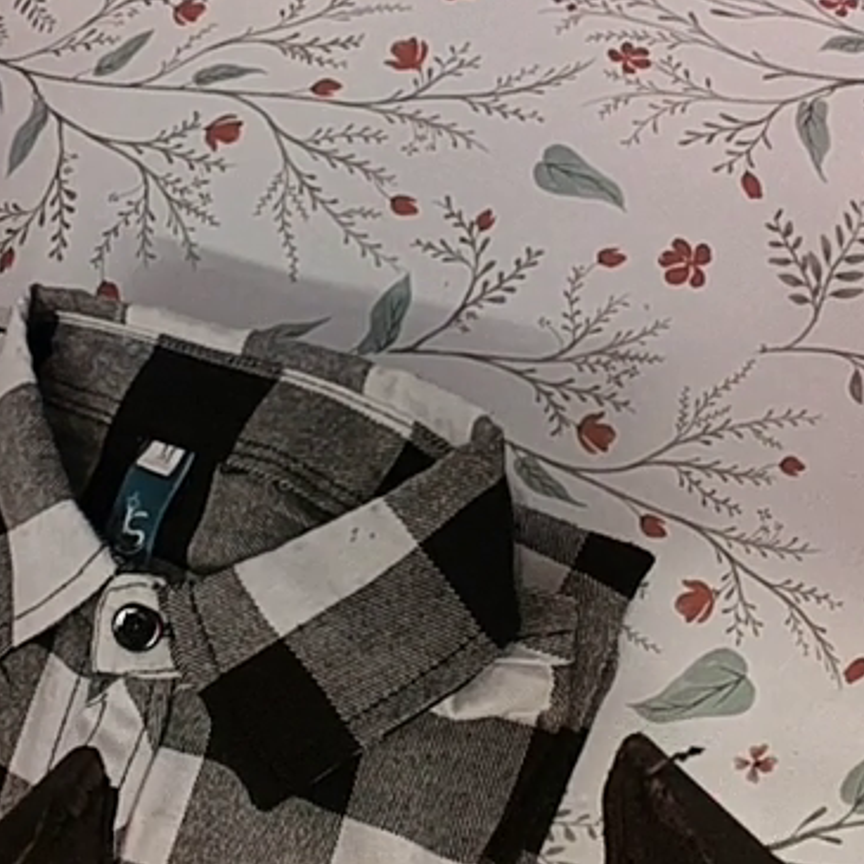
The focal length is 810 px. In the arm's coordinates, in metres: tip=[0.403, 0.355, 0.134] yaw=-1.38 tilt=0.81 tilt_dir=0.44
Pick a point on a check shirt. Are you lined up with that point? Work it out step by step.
Check shirt: pixel (339, 701)
Spot straight below the gripper: (454, 722)
Error right in the image ≈ -0.023 m
Error up in the image ≈ 0.006 m
Image right, in the arm's axes = (cos(yaw), sin(yaw)) = (cos(-1.38), sin(-1.38)) = (0.190, -0.982)
Image up, in the arm's axes = (-sin(yaw), cos(yaw)) = (0.982, 0.190)
Move = error right × image right + error up × image up = -0.023 × (0.190, -0.982) + 0.006 × (0.982, 0.190) = (0.002, 0.024) m
Goal = tip + move = (0.403, 0.355) + (0.002, 0.024) = (0.405, 0.379) m
Distance to move = √(0.002² + 0.024²) = 0.024 m
Lined up (within 0.02 m)? 0.024 ≥ 0.02, so no
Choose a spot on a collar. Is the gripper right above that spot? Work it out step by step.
Collar: pixel (356, 623)
Spot straight below the gripper: (454, 722)
Error right in the image ≈ -0.019 m
Error up in the image ≈ 0.023 m
Image right, in the arm's axes = (cos(yaw), sin(yaw)) = (cos(-1.38), sin(-1.38)) = (0.190, -0.982)
Image up, in the arm's axes = (-sin(yaw), cos(yaw)) = (0.982, 0.190)
Move = error right × image right + error up × image up = -0.019 × (0.190, -0.982) + 0.023 × (0.982, 0.190) = (0.019, 0.023) m
Goal = tip + move = (0.403, 0.355) + (0.019, 0.023) = (0.422, 0.378) m
Distance to move = √(0.019² + 0.023²) = 0.030 m
Lined up (within 0.02 m)? 0.030 ≥ 0.02, so no
